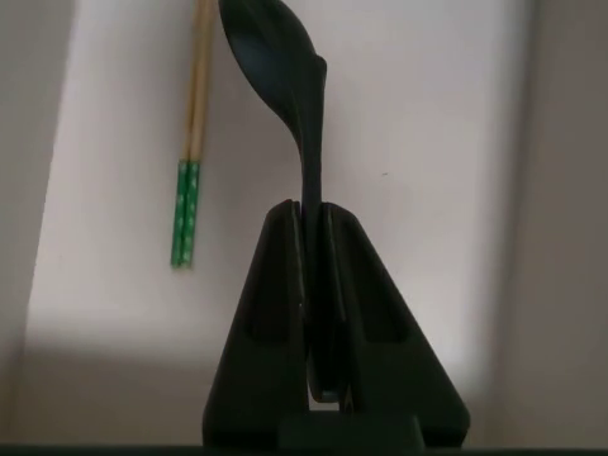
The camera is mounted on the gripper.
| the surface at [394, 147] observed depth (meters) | 0.30 |
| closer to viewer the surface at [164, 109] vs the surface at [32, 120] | surface at [32, 120] |
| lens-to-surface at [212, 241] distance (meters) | 0.29 |
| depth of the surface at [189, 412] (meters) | 0.28 |
